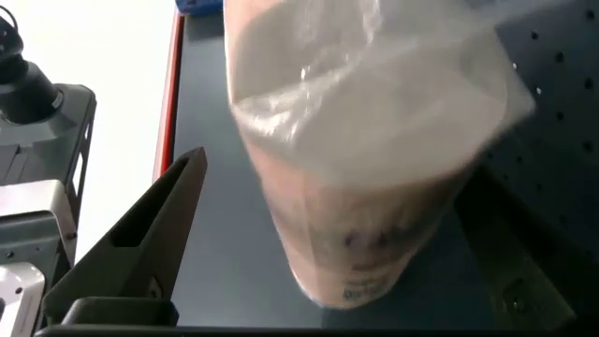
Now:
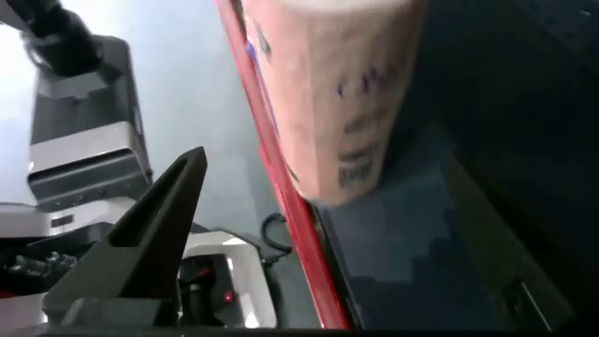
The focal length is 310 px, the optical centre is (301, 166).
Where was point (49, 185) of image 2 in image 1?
out of view
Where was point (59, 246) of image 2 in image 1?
out of view
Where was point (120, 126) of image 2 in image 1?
[49, 185]
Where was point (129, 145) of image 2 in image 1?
[51, 207]
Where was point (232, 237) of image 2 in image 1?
hidden
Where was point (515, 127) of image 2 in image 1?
[416, 297]
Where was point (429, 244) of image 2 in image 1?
out of view
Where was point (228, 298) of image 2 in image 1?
out of view
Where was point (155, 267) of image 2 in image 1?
on the gripper
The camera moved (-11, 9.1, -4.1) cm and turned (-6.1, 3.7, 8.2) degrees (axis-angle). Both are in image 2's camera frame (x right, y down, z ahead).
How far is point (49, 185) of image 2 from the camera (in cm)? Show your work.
In image 1: out of view, so can't triangulate
Estimated depth ~ 42.1 cm
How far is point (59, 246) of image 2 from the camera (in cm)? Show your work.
In image 1: out of view, so can't triangulate
Estimated depth ~ 39.0 cm
